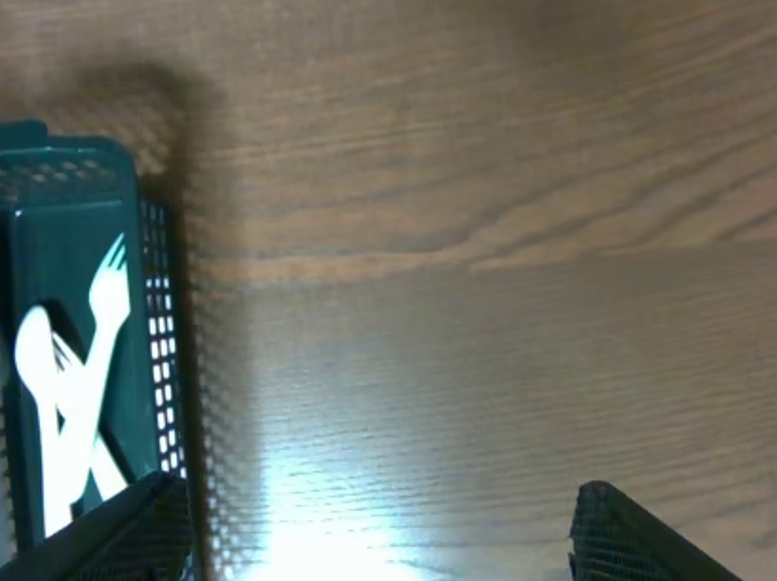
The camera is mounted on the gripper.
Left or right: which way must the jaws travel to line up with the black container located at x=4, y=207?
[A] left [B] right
A
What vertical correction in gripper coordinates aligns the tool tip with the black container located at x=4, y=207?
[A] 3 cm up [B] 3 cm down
B
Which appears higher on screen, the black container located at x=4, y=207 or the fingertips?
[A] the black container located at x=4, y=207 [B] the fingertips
A
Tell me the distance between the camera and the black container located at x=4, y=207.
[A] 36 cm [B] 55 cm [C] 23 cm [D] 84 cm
A
